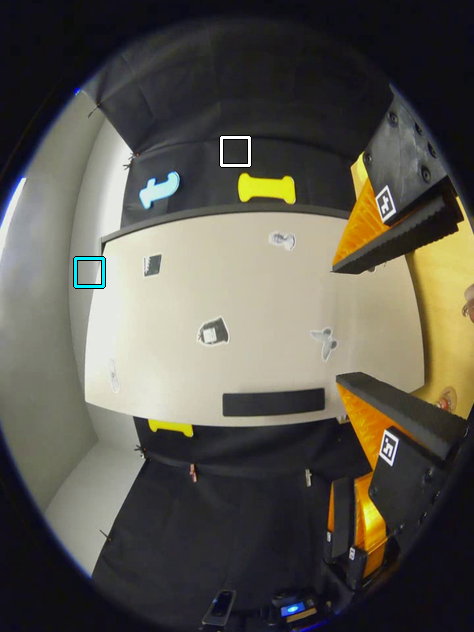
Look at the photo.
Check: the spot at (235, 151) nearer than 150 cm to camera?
yes
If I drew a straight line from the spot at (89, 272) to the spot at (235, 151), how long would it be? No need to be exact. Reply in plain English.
The estimated distance from the spot at (235, 151) to the spot at (89, 272) is 128 cm.
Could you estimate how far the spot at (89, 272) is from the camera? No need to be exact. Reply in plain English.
Judging by eye, the spot at (89, 272) is 109 cm from the camera.
